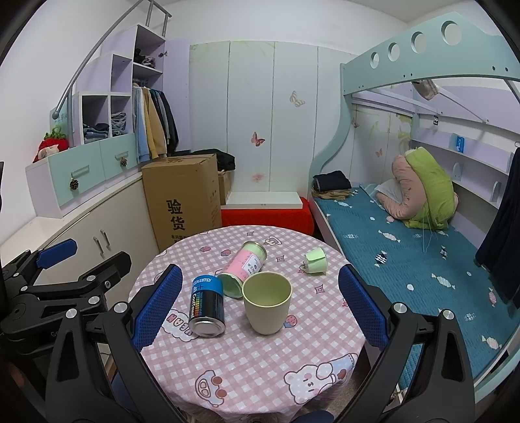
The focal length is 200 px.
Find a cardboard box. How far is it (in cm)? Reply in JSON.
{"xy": [224, 176], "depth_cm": 161.3}
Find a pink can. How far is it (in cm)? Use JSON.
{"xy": [246, 263], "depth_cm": 42.1}
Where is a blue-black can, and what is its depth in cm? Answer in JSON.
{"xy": [206, 322], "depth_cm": 28.7}
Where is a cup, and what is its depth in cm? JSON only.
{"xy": [266, 291], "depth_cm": 34.4}
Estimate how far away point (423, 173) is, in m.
1.12
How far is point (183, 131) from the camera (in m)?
1.64
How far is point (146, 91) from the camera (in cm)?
112.1
